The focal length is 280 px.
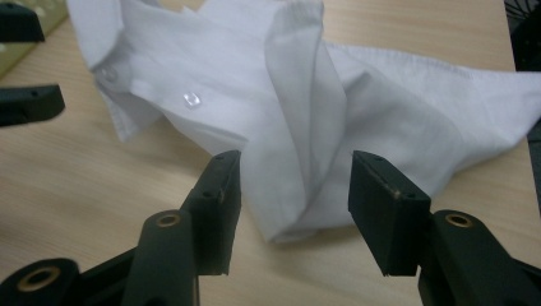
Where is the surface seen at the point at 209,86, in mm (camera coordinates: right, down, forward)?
(-45, -51, 209)

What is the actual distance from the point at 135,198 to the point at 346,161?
0.528 ft

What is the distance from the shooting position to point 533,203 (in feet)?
0.639

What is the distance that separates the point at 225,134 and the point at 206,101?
0.032 m

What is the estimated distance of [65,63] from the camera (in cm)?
29.9

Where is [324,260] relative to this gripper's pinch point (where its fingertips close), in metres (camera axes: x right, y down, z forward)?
(0.028, 0.065, 0.072)

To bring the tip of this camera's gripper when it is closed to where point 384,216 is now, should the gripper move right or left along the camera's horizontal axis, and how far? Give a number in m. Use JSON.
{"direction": "right", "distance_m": 0.023}

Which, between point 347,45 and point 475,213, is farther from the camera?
point 347,45

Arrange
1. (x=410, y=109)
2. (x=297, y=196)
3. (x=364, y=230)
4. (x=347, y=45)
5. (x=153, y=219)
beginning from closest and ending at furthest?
1. (x=153, y=219)
2. (x=364, y=230)
3. (x=297, y=196)
4. (x=410, y=109)
5. (x=347, y=45)

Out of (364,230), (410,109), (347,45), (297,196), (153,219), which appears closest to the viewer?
(153,219)

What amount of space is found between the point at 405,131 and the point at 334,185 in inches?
2.45

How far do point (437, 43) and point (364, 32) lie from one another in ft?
0.241

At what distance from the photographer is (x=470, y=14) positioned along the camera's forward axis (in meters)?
0.302

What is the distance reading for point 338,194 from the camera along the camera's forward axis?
0.604 feet

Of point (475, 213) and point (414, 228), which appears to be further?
point (475, 213)

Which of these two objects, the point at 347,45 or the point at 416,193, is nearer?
the point at 416,193

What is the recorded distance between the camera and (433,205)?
7.81 inches

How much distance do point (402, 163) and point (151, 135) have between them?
0.669 ft

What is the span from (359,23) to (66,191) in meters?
0.325

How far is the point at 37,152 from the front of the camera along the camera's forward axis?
0.242 meters

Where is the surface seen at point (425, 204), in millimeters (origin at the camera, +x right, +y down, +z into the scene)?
(39, 13, 69)

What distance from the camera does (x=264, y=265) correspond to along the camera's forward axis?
0.185m

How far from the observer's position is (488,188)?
202 mm

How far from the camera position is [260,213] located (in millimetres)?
180

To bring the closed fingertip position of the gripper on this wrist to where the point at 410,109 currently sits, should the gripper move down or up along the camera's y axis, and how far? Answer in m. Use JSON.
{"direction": "up", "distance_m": 0.037}

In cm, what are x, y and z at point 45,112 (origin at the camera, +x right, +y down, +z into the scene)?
(-12.4, -2.2, 15.1)

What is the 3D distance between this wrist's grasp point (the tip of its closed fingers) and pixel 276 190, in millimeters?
63
